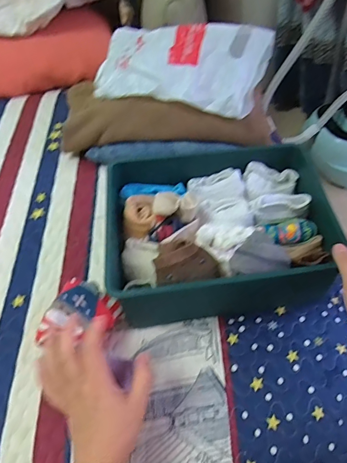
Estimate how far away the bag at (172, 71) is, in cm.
68.5
